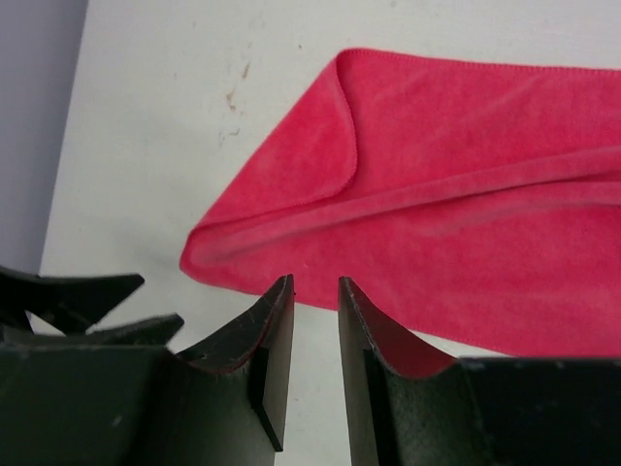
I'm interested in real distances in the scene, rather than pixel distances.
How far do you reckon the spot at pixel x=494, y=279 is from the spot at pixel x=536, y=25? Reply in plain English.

The actual distance between the spot at pixel x=494, y=279 and the spot at pixel x=536, y=25 is close to 19.9 cm.

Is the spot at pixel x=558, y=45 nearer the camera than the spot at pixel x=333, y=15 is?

yes

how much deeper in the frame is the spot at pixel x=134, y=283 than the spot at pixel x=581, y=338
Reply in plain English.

The depth of the spot at pixel x=134, y=283 minus the depth of the spot at pixel x=581, y=338 comes out to 7.6 cm.

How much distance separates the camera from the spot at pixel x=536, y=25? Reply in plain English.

Along the camera's viewing axis, the spot at pixel x=536, y=25 is 29.0 cm out.

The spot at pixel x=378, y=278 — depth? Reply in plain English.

Relative to the camera, the spot at pixel x=378, y=278 sits at a depth of 35.3 cm.

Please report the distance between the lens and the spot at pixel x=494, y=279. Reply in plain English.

The camera sees the spot at pixel x=494, y=279 at a depth of 30.9 cm.

